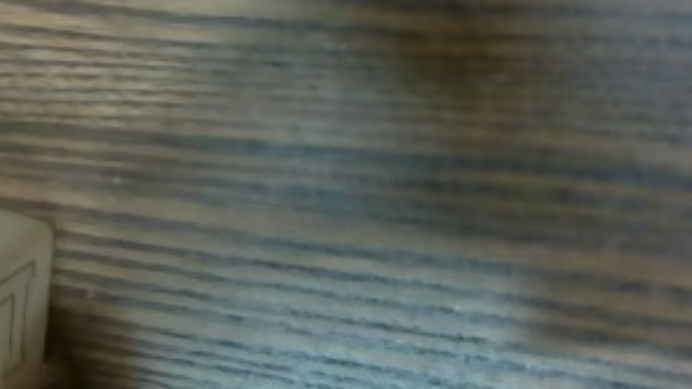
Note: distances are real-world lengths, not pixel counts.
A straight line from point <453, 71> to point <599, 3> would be 0.02m long.
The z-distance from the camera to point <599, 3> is 0.11m.
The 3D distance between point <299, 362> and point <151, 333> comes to 0.03m.
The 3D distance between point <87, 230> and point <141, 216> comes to 0.01m.
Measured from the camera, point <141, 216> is 0.13m away.
